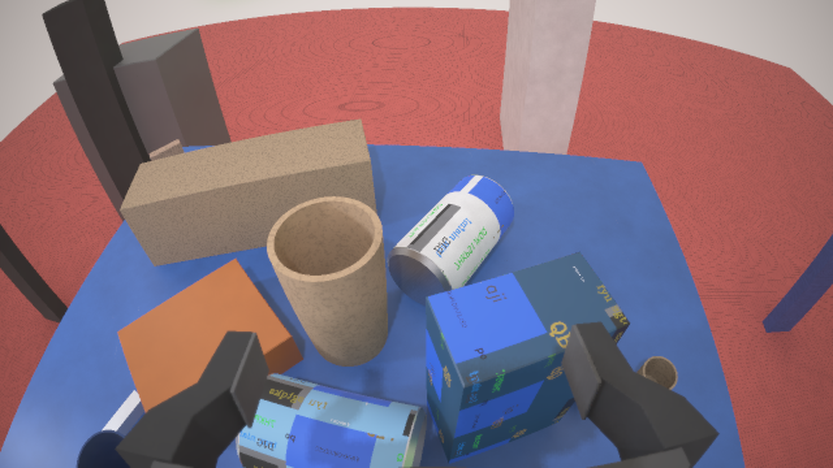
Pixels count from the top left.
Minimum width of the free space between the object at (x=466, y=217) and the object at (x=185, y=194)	5.6 centimetres
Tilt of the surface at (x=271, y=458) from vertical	45°
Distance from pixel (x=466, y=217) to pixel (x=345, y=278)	14.5 centimetres
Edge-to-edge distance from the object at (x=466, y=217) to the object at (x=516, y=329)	6.9 centimetres
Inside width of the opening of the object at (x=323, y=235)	6.6 centimetres
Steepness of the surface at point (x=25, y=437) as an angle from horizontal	0°
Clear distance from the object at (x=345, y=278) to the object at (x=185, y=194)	8.5 centimetres
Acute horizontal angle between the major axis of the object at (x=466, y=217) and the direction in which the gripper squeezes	54°
